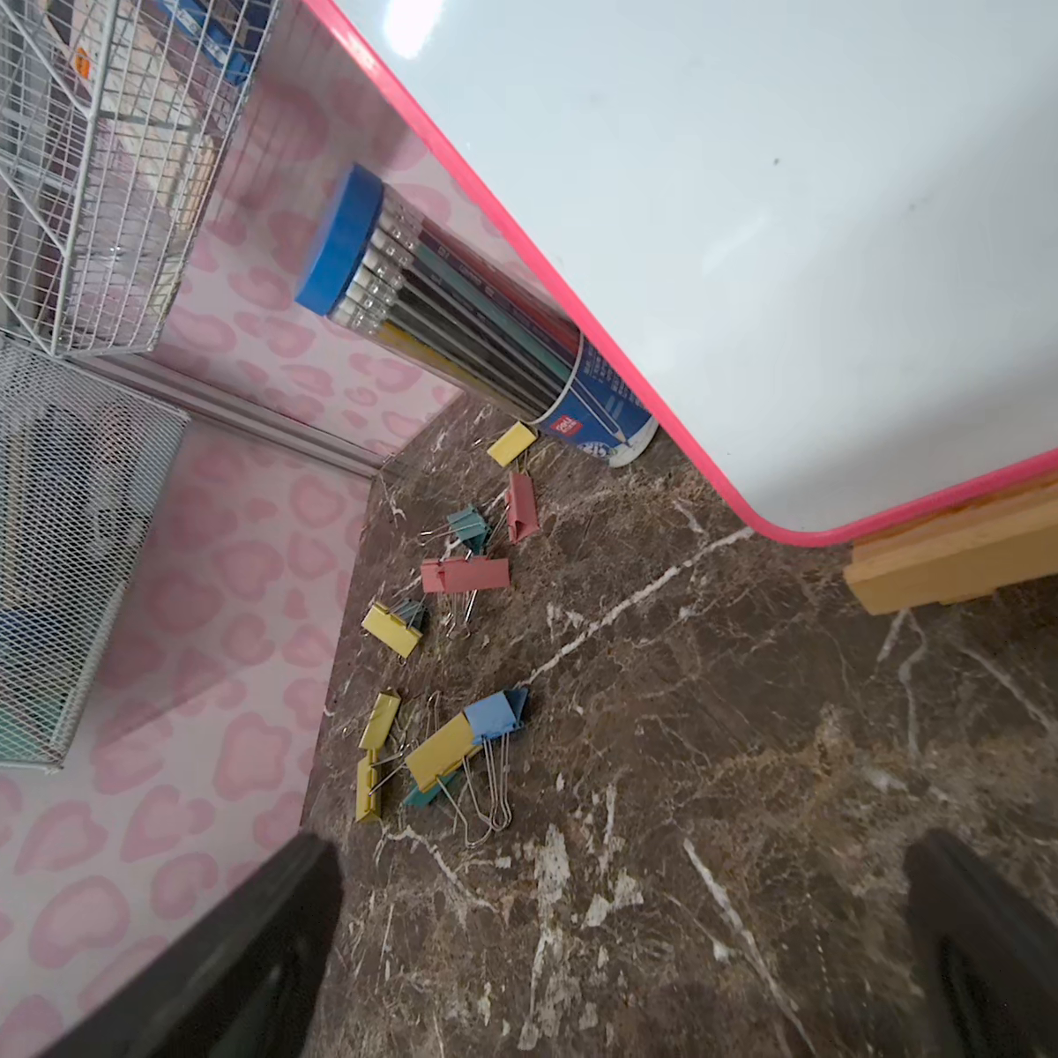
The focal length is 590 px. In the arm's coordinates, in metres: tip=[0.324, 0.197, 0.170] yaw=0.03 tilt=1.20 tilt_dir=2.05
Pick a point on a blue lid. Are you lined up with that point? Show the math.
Blue lid: pixel (345, 233)
Going straight down, the gripper lands at: (994, 890)
Error right in the picture ≈ -0.118 m
Error up in the picture ≈ 0.232 m
Picture right, in the arm's axes = (cos(yaw), sin(yaw)) = (cos(0.03), sin(0.03)) = (1.000, 0.030)
Picture up, in the arm's axes = (-sin(yaw), cos(yaw)) = (-0.030, 1.000)
Move = error right × picture right + error up × picture up = -0.118 × (1.000, 0.030) + 0.232 × (-0.030, 1.000) = (-0.125, 0.228) m
Goal = tip + move = (0.324, 0.197) + (-0.125, 0.228) = (0.199, 0.425) m
Length of the move = √((-0.125)² + 0.228²) = 0.260 m
Lined up (within 0.02 m)? 0.260 ≥ 0.02, so no
